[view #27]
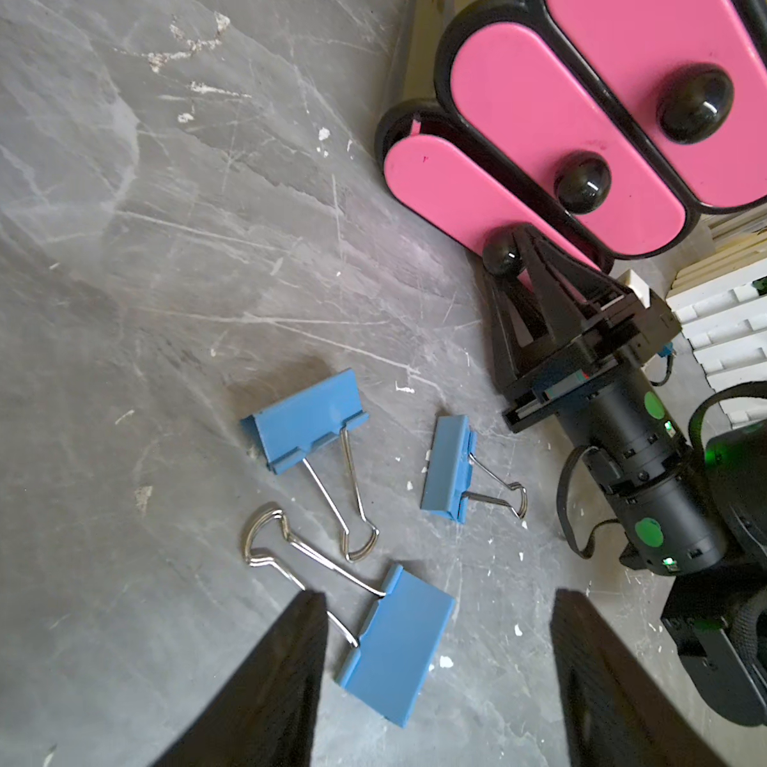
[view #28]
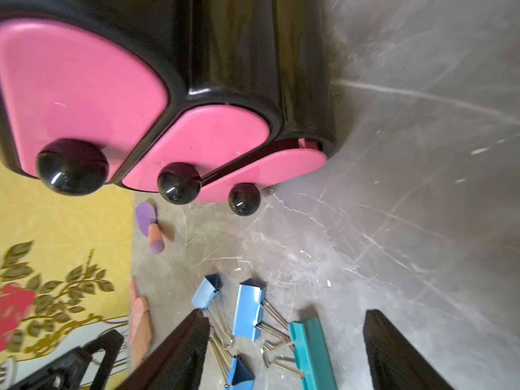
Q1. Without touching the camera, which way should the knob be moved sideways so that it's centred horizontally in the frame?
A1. Right.

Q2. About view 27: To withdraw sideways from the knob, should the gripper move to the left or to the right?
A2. Left.

